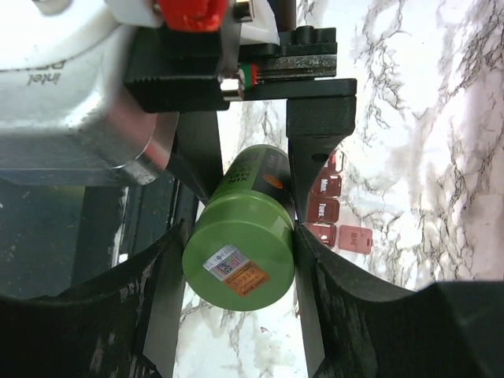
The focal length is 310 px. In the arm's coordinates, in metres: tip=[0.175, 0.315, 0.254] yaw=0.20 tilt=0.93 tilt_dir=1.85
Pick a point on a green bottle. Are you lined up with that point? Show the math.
Green bottle: at (237, 259)
Going straight down, the gripper lands at: (241, 231)
Offset right in the picture ~ 0.000 m
Offset up in the picture ~ -0.010 m
Picture right, in the arm's axes = (cos(yaw), sin(yaw)) = (cos(0.20), sin(0.20)) = (0.980, 0.199)
Picture up, in the arm's axes = (-sin(yaw), cos(yaw)) = (-0.199, 0.980)
Move = offset right * picture right + offset up * picture up = 0.000 * (0.980, 0.199) + (-0.010) * (-0.199, 0.980) = (0.002, -0.010) m
Target = tip + move = (0.175, 0.315) + (0.002, -0.010) = (0.177, 0.305) m
Length of the move = sqrt(0.002**2 + (-0.010)**2) = 0.010 m
Lined up (within 0.02 m)? 0.010 < 0.02, so yes
